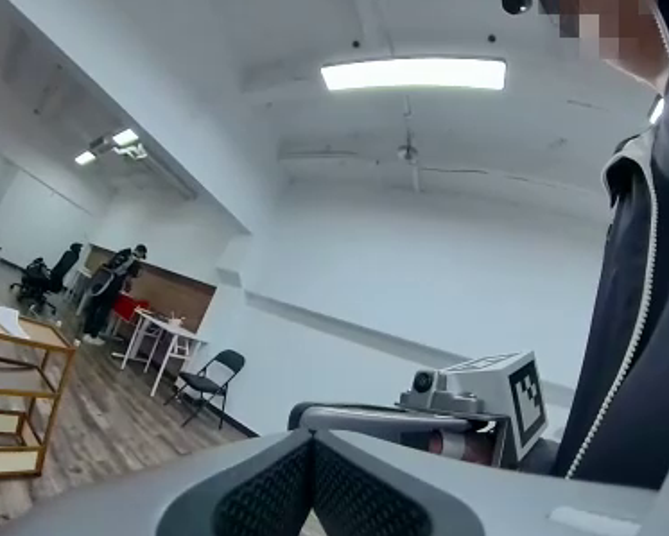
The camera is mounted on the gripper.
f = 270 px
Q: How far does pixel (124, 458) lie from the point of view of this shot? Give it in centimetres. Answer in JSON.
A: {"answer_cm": 110.2}
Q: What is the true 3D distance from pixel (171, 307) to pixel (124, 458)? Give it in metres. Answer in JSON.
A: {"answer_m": 2.757}
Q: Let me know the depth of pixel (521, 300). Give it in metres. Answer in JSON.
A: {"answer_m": 2.175}
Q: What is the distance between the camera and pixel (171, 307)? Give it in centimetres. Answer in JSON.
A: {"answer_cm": 353.8}
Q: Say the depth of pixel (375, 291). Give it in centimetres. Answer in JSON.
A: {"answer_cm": 259.0}
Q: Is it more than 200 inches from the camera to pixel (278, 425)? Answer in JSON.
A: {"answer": false}
